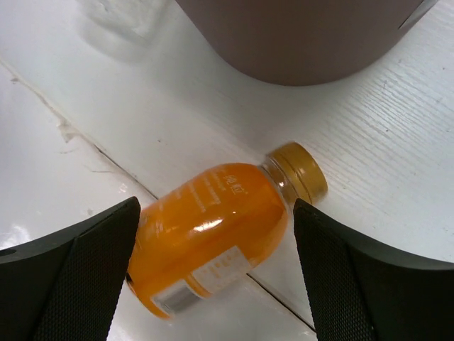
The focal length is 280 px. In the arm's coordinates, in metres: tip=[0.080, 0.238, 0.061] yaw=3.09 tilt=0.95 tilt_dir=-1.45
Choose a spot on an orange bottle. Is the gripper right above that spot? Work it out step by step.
Orange bottle: pixel (213, 227)
Spot straight below the gripper: (215, 205)
Gap right in the image ≈ 0.005 m
Gap up in the image ≈ -0.009 m
Image right, in the arm's axes = (cos(yaw), sin(yaw)) = (cos(3.09), sin(3.09)) = (-0.999, 0.052)
Image up, in the arm's axes = (-sin(yaw), cos(yaw)) = (-0.052, -0.999)
Move = gap right · image right + gap up · image up = 0.005 · (-0.999, 0.052) + (-0.009) · (-0.052, -0.999) = (-0.005, 0.009) m
New position = tip + move = (0.080, 0.238) + (-0.005, 0.009) = (0.075, 0.247) m
Length of the move = √((-0.005)² + 0.009²) = 0.010 m
Lined up (within 0.02 m)? 0.010 < 0.02, so yes
